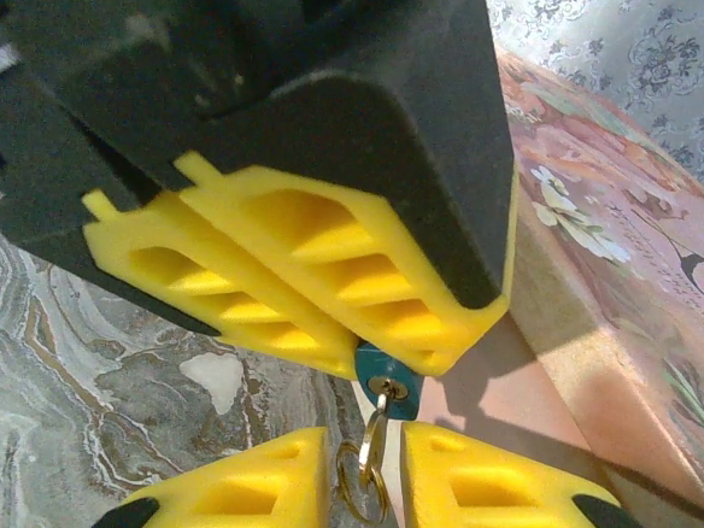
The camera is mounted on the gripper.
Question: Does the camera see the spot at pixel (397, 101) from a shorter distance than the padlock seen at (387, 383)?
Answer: yes

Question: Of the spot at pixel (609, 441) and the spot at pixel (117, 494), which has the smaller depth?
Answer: the spot at pixel (609, 441)

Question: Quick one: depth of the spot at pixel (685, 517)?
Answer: 2.9 in

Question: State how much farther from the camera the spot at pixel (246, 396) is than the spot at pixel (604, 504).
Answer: 3.6 in

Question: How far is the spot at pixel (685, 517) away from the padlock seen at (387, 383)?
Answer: 2.0 in

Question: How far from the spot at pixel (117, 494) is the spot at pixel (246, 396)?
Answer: 1.7 in

